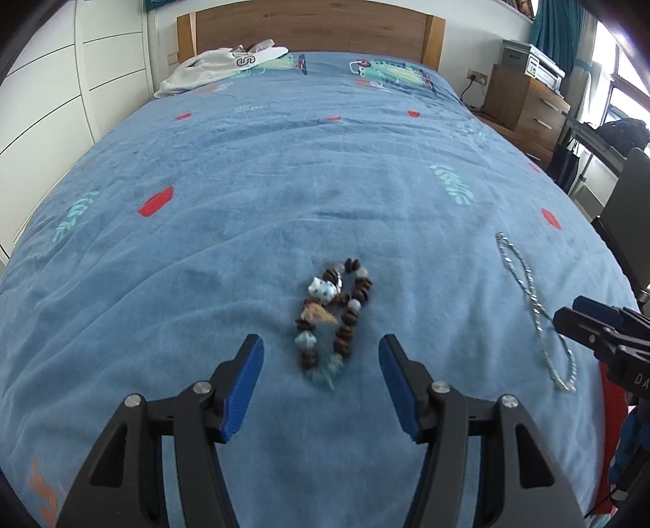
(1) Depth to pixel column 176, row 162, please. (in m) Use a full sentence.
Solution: From the lens, pixel column 176, row 162 is about 0.265 m away.
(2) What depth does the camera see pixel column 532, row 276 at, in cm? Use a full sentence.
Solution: From the lens, pixel column 532, row 276 is about 18.3 cm away.
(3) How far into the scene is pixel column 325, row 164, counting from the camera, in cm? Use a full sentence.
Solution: Along the camera's viewing axis, pixel column 325, row 164 is 26.2 cm out.
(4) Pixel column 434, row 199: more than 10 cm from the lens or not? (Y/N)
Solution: Y
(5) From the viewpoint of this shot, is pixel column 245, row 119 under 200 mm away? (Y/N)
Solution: N
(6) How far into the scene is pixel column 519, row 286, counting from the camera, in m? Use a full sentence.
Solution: The camera is separated from pixel column 519, row 286 by 0.174 m.
